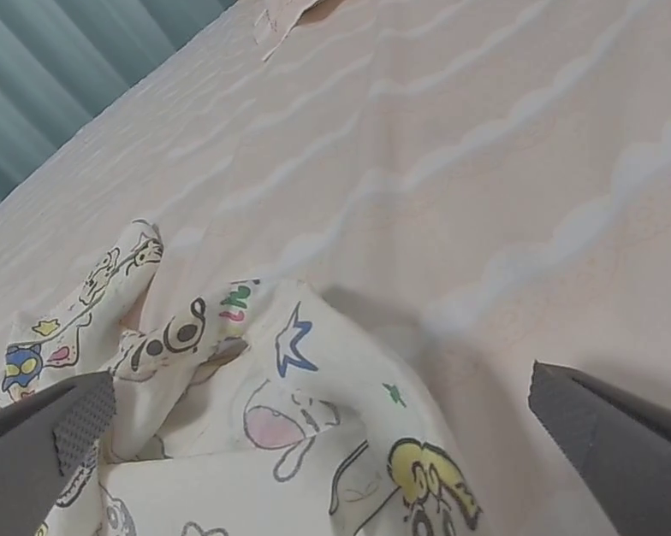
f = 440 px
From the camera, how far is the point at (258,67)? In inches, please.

17.3 inches

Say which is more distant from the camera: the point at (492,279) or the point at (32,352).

the point at (32,352)

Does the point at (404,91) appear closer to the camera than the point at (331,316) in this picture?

no

